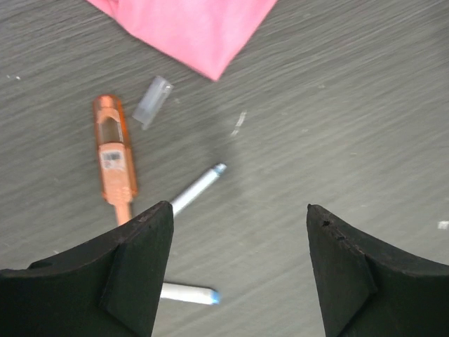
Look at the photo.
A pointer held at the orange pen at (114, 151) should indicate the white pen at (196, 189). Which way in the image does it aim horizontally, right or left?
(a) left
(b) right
b
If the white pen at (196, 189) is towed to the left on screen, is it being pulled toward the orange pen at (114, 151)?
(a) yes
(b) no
a
